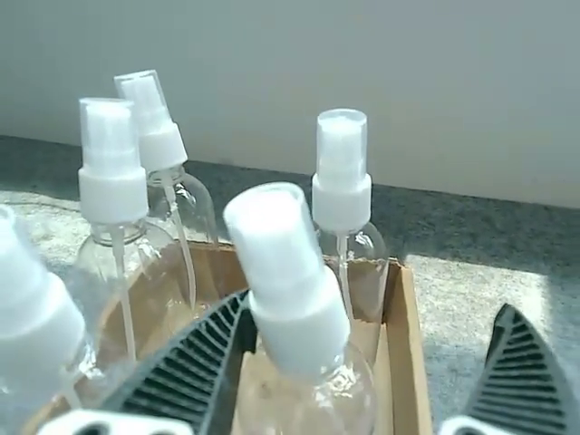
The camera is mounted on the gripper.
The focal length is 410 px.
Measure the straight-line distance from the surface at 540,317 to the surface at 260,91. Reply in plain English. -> Roughly 28.3 cm.
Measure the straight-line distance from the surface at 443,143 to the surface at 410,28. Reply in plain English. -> Roughly 10.0 cm.
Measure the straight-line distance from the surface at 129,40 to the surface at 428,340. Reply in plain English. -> Roughly 36.0 cm.
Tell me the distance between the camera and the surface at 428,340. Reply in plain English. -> The depth is 24.0 cm.
